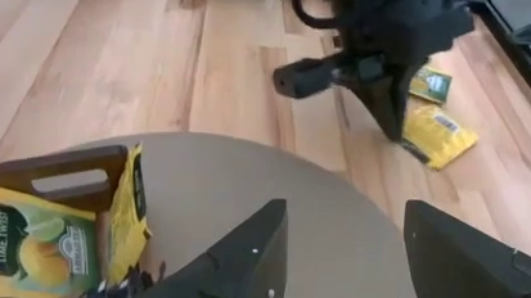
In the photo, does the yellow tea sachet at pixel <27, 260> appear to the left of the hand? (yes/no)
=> yes
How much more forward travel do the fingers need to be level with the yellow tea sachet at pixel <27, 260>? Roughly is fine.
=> 8 centimeters
